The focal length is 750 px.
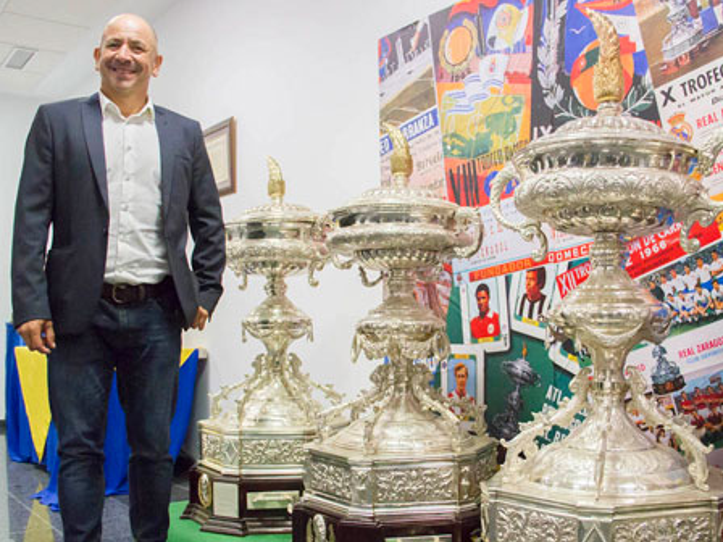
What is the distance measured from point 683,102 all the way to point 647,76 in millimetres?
120

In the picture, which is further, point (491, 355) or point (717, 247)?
point (491, 355)

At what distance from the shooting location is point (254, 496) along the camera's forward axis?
80.9 inches

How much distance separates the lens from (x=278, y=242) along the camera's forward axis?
2.16 meters

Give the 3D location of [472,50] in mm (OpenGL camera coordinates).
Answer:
(325, 646, -2210)

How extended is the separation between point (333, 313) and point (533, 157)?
5.56 feet

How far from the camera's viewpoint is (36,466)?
4.21m

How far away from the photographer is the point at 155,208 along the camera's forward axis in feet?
5.84

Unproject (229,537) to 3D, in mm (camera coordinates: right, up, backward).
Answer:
(-351, -713, -2019)

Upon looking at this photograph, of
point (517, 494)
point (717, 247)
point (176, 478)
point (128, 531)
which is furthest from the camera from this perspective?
point (176, 478)

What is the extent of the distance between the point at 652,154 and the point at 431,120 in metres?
1.21

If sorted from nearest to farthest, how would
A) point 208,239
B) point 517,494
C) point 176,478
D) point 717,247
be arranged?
point 517,494, point 717,247, point 208,239, point 176,478

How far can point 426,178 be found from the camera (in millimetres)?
2360

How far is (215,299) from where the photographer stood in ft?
6.17

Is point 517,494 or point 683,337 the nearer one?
point 517,494

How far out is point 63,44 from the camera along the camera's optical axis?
5.03 metres

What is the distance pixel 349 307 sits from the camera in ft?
9.17

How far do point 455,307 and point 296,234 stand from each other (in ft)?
1.72

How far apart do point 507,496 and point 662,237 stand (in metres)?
0.79

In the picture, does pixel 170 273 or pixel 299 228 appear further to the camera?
pixel 299 228

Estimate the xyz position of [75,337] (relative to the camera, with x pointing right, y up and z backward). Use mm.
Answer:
(-630, -148, -1689)

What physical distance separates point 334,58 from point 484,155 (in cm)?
97

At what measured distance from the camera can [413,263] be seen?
174 centimetres
